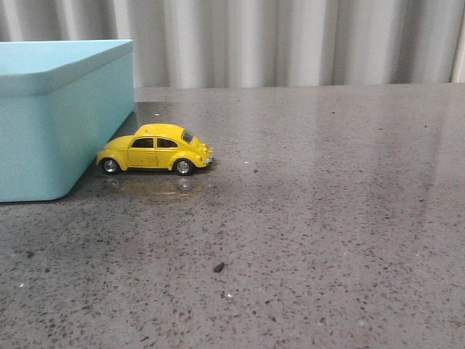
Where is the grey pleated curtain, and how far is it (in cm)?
(250, 42), 69.0 cm
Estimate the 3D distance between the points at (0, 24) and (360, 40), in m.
0.759
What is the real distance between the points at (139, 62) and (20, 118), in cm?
50.5
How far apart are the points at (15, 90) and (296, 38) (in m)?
0.596
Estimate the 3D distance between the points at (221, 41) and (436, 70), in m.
0.436
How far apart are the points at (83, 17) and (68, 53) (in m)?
0.209
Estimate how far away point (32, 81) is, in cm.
24.2
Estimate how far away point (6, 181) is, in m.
0.275
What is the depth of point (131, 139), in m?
0.325
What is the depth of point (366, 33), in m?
0.713
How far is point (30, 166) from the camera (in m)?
0.270
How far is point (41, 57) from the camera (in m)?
0.528
